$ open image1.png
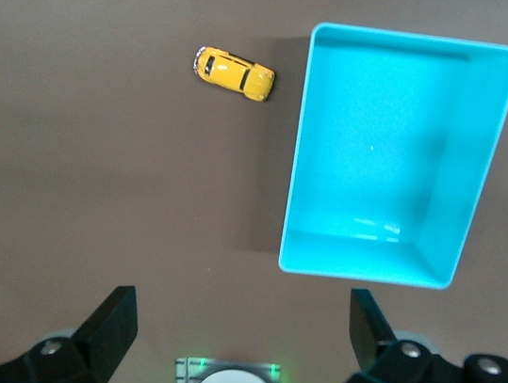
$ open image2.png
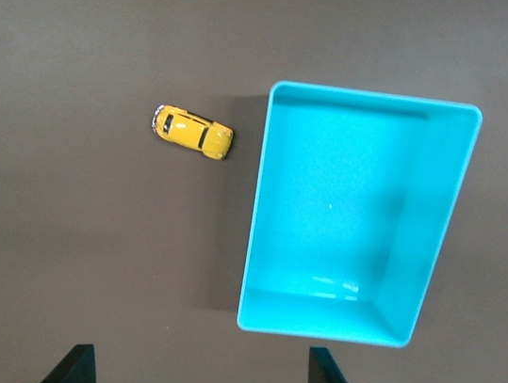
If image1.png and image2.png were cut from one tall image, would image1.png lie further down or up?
down
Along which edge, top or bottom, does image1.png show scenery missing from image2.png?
bottom
